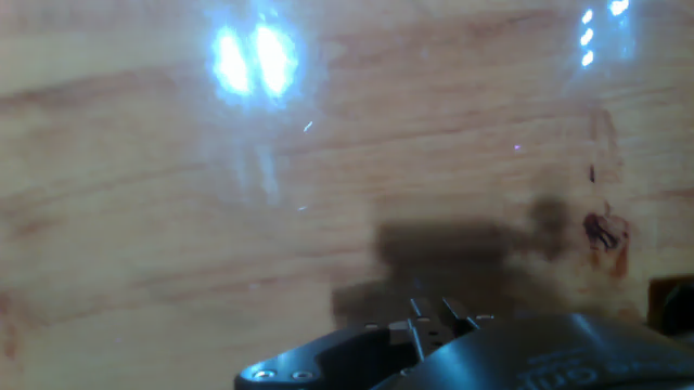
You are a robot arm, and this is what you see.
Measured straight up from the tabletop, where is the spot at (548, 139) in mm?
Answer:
0 mm.
